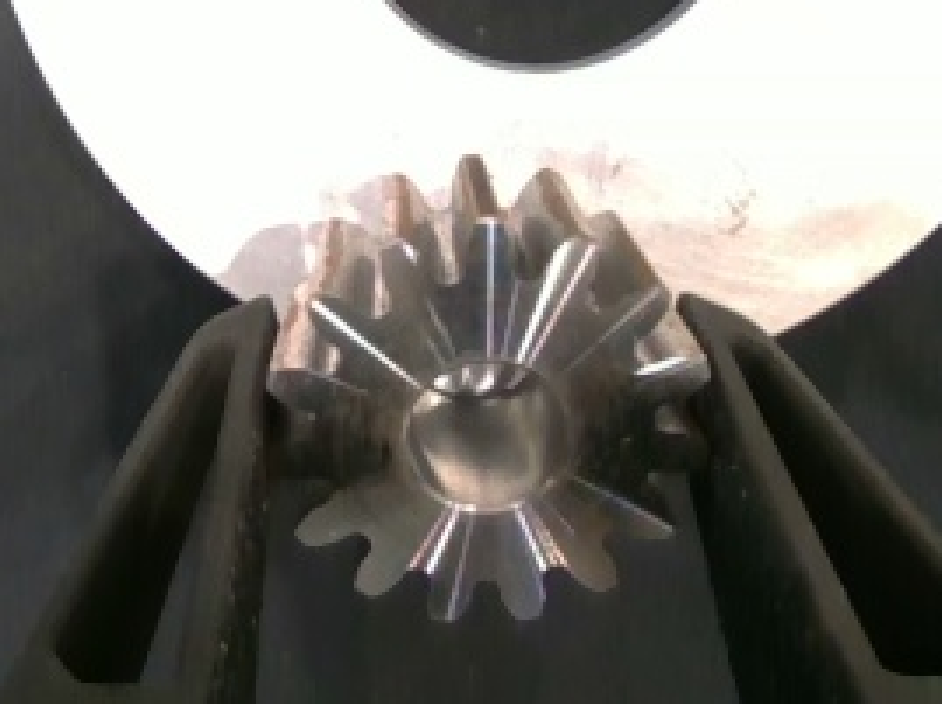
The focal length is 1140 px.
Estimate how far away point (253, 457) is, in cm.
10.1
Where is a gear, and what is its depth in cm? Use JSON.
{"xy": [485, 355], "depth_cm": 10.7}
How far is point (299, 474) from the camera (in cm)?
11.6
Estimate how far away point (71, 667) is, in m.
0.080
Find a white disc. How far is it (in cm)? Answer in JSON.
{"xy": [807, 120], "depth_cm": 14.1}
